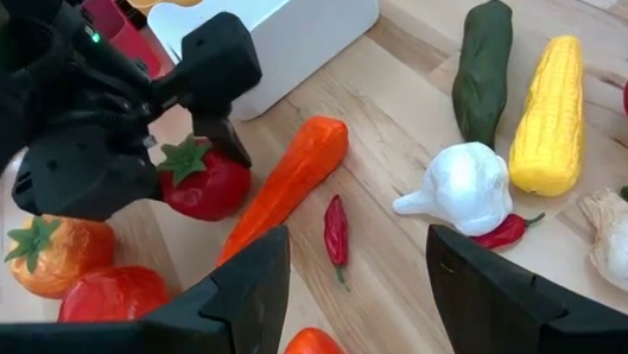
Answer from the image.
The depth of point <425, 128> is 11.8 inches.
In the comparison between point <39, 285> and point <247, 321>, the closer to the camera is point <247, 321>.
Point <427, 347> has a depth from the camera of 8.9 inches.
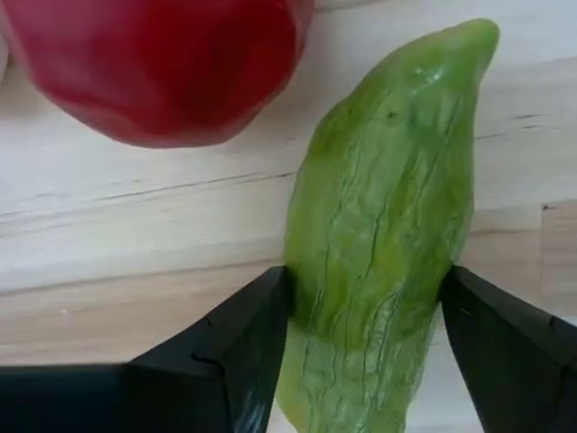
The depth of point <339, 367> is 3.9 inches.
In the comparison between point <390, 79> and point <17, 200>, the closer to the camera is point <390, 79>.
Point <396, 188> has a depth from the camera of 3.4 inches.
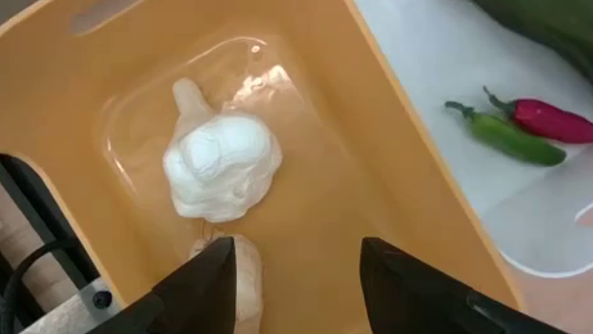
The depth of point <167, 32> is 7.7 inches.
In the comparison between point <465, 40> and point <263, 154>, the closer to the camera is point <263, 154>.
Point <80, 261> has a depth from the camera of 7.9 inches.
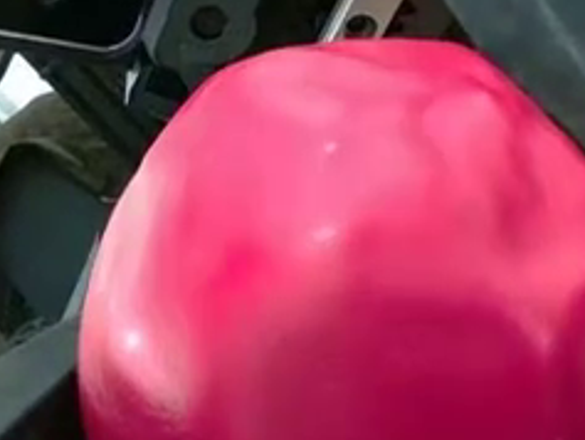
The depth of point <356, 169> is 2.7 inches.
In the comparison between point <497, 1> and point <327, 401>, the closer to the camera is point <327, 401>.
Point <356, 317> has a depth from the camera of 2.5 inches.
